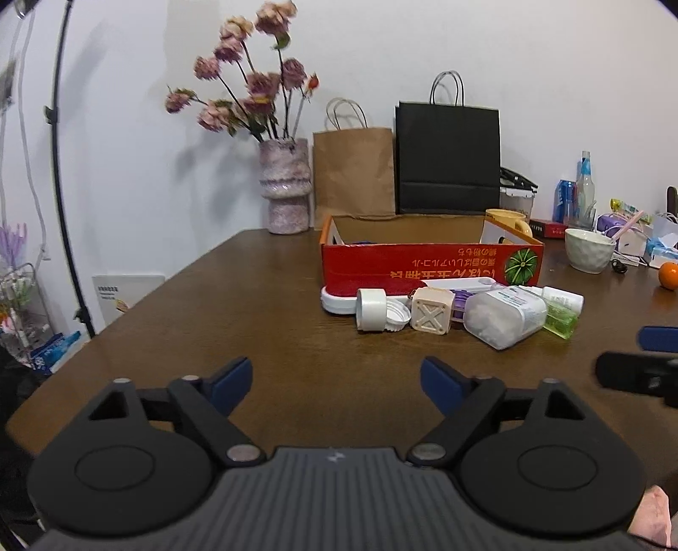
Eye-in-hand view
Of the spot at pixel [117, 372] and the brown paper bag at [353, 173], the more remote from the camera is the brown paper bag at [353, 173].
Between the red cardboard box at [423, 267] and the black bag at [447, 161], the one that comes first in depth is the red cardboard box.
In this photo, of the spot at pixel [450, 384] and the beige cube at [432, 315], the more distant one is the beige cube at [432, 315].
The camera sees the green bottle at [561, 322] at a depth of 11.3 inches.
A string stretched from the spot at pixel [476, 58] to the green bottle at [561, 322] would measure 30.2 inches.
